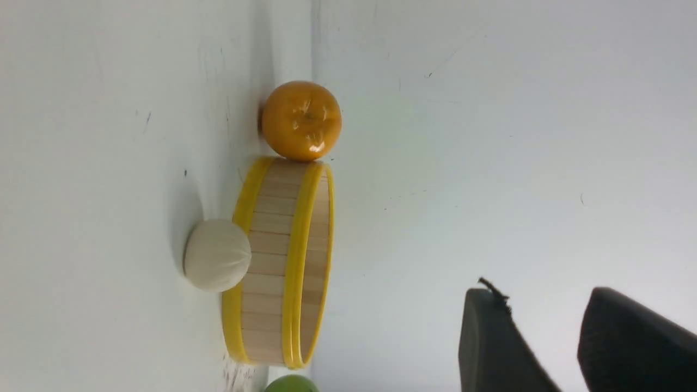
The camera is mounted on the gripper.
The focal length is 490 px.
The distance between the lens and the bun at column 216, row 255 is 33.8 cm.
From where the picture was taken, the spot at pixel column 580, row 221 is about 84.0 cm away.
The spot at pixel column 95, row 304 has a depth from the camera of 22.8 cm.
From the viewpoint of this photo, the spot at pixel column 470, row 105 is 76.2 cm away.
